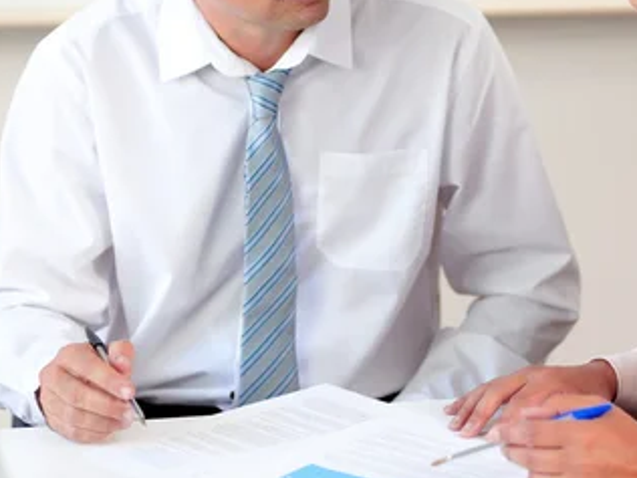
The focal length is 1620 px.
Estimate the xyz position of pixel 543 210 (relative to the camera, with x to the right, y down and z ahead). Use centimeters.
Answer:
(30, -4, 218)

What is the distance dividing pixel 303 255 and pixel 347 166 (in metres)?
0.13

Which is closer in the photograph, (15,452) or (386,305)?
(15,452)

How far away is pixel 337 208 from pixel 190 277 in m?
0.21

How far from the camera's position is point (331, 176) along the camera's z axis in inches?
83.1

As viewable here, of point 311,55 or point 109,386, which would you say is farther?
point 311,55

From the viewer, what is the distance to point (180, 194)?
212 cm

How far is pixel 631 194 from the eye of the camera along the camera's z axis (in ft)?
10.1

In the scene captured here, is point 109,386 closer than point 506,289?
Yes

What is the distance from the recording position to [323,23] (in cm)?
211

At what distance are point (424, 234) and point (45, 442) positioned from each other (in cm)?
68

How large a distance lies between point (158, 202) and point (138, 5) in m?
0.27

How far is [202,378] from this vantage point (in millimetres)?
2128

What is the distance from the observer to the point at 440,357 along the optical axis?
211cm

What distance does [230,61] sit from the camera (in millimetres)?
2095

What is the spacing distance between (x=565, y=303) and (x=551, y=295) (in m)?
0.02

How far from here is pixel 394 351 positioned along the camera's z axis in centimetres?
219

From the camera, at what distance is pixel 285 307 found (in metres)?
2.05

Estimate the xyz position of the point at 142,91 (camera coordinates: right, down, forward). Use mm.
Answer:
(-230, -192, 2137)

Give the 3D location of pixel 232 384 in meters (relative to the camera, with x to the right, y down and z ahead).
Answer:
(-0.11, 0.19, 2.11)

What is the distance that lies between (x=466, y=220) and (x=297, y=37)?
13.2 inches
